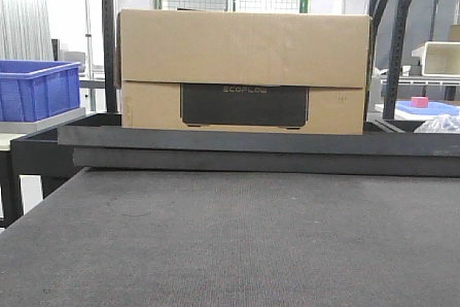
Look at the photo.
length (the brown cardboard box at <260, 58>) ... 46 cm
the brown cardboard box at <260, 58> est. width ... 21 cm
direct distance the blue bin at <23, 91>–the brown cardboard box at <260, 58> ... 88 cm
